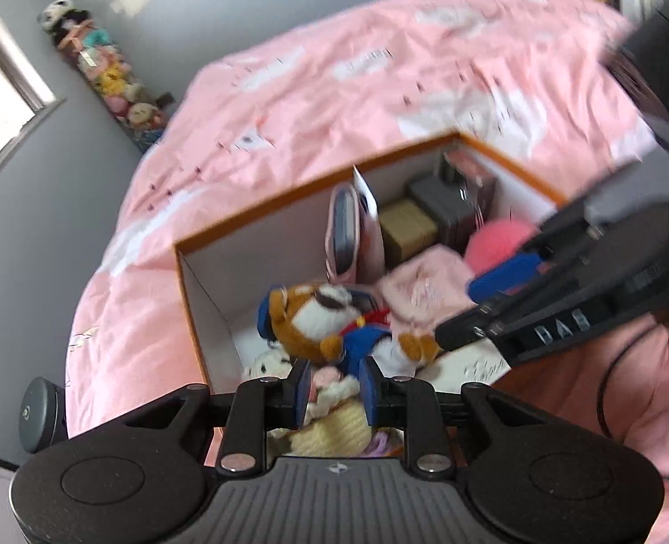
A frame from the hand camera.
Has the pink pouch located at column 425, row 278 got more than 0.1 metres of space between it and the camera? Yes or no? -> Yes.
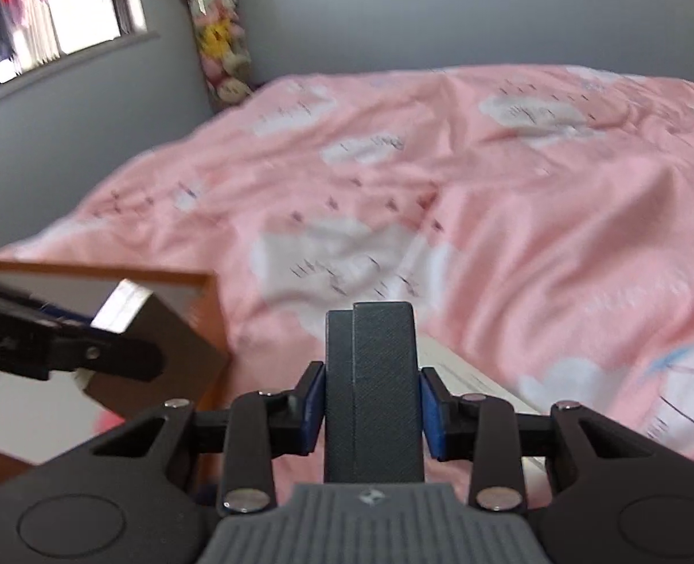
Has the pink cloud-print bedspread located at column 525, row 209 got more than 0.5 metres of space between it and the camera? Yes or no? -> No.
